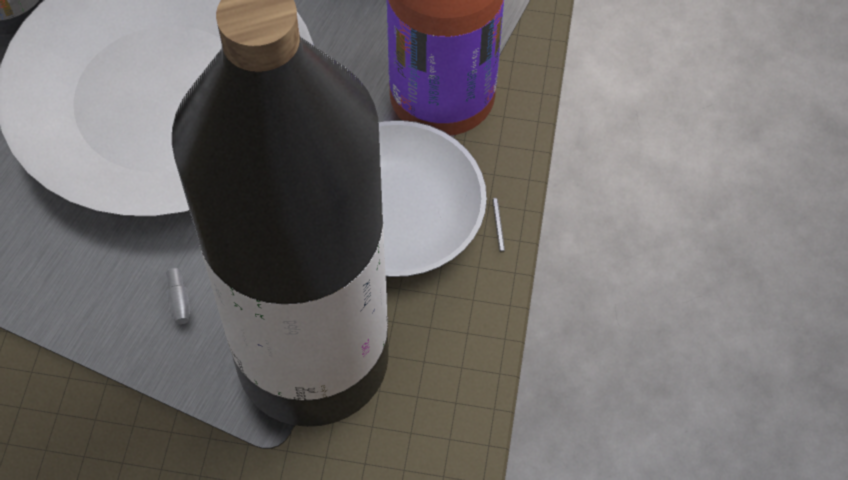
Which lies at a shorter distance from the camera: the bottle at pixel <288, 214> or the point at <136, 266>?
Answer:
bottle at pixel <288, 214>
the depth at the point at <767, 431>? Measure in mm.
Answer:
1479
Measure the point at <389, 157> to the bottle at pixel <288, 214>, straight line. Measure in mm.
Answer:
288
